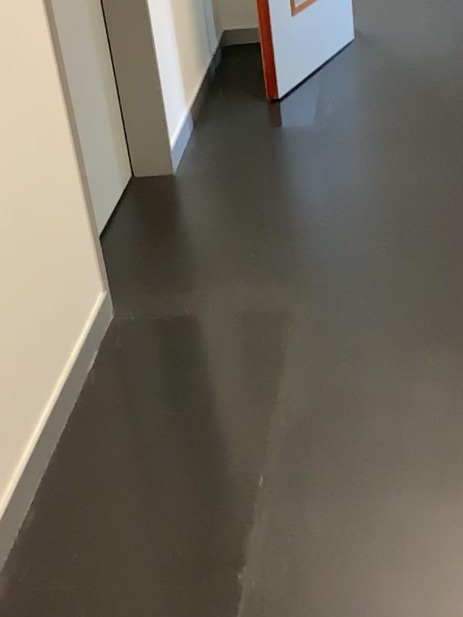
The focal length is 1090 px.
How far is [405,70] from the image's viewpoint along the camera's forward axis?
4694 millimetres

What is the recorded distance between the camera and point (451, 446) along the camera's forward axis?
2.39 meters

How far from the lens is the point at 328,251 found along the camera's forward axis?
130 inches

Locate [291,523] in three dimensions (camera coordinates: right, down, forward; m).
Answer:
(0.12, 0.44, 2.25)

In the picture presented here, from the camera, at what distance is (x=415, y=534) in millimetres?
2167

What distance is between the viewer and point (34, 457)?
2.53 m

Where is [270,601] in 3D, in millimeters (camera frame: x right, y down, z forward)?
(76, 546, 2076)

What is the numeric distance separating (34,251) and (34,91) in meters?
0.39

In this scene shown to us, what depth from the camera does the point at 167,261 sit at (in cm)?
337

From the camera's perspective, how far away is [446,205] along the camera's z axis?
3.47 m

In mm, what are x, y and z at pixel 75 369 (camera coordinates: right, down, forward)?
(-397, 155, 2842)

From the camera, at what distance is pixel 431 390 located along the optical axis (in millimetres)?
2599

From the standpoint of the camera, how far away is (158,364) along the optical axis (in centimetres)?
287
